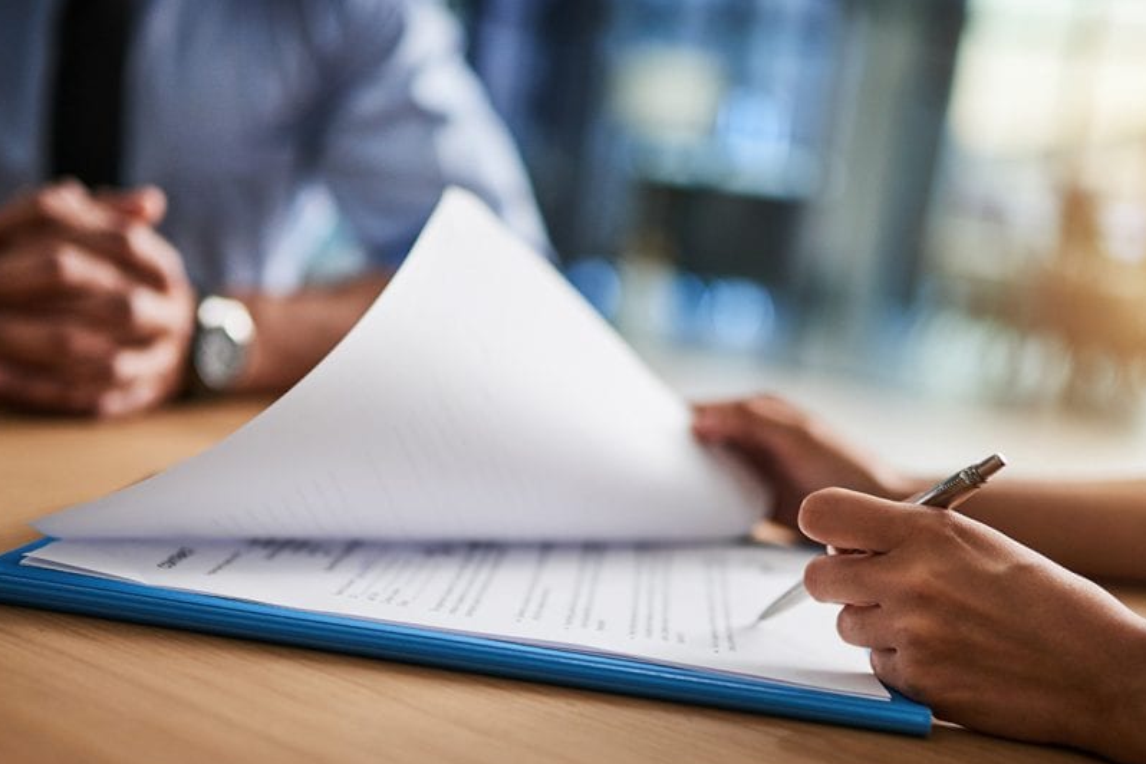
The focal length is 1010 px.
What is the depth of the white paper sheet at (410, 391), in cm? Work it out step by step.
Opposite edges: (39, 523), (763, 518)
Physical size ~ 35.3 cm
Apparent size = sqrt((763 - 39)**2 + (523 - 518)**2) = 724 px
Distance from the camera = focal length * physical size / apparent size = 1010 * 35.3 / 724 = 49.2 cm
